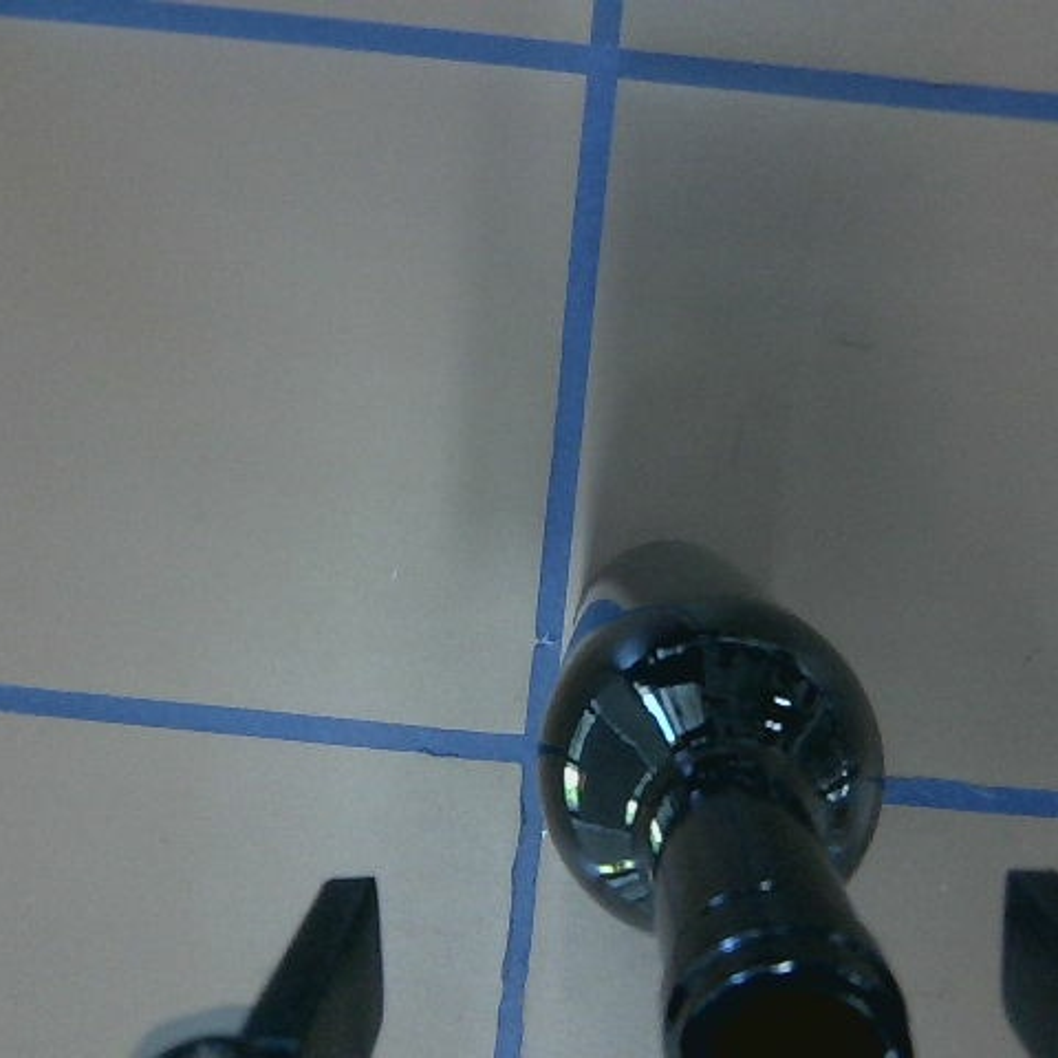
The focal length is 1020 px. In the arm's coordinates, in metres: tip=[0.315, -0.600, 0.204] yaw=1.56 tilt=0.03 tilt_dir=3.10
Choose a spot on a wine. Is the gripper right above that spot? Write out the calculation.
Wine: pixel (699, 739)
Spot straight below the gripper: (684, 898)
Error right in the picture ≈ 0.005 m
Error up in the picture ≈ 0.016 m
Picture right, in the arm's axes = (cos(yaw), sin(yaw)) = (cos(1.56), sin(1.56)) = (0.011, 1.000)
Picture up, in the arm's axes = (-sin(yaw), cos(yaw)) = (-1.000, 0.011)
Move = error right * picture right + error up * picture up = 0.005 * (0.011, 1.000) + 0.016 * (-1.000, 0.011) = (-0.016, 0.005) m
New position = tip + move = (0.315, -0.600) + (-0.016, 0.005) = (0.299, -0.595) m
Distance to move = sqrt((-0.016)^2 + 0.005^2) = 0.017 m
Lined up (within 0.02 m)? 0.017 < 0.02, so yes
